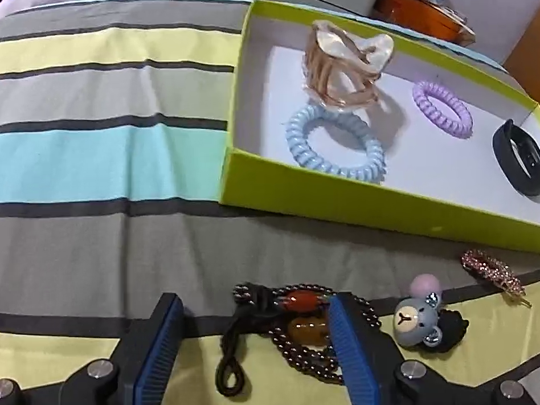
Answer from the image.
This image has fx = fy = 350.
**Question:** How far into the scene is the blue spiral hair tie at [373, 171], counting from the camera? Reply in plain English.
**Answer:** 6.7 inches, roughly.

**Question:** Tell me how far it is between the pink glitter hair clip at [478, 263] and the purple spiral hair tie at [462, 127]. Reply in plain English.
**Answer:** It's about 4.4 inches.

